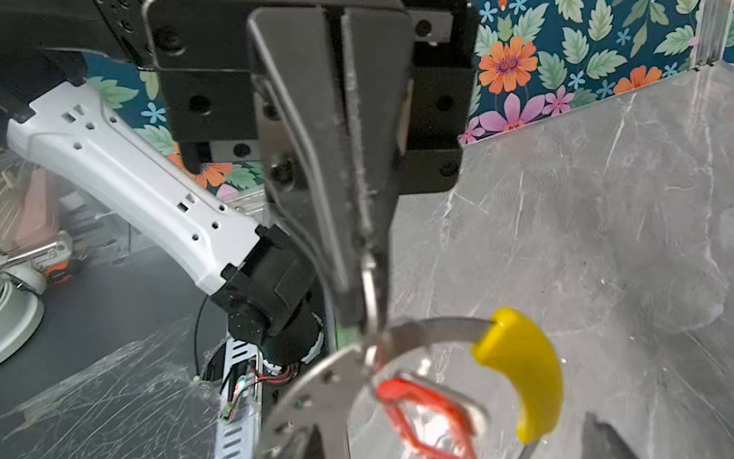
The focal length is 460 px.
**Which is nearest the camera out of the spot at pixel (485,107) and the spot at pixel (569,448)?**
The spot at pixel (569,448).

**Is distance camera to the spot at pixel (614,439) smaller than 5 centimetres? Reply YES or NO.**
NO.

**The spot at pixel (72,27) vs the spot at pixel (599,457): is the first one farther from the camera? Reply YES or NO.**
YES.

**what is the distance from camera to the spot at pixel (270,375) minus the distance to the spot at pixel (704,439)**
16.0 centimetres.

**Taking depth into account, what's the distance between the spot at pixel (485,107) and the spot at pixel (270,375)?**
51.7 centimetres.

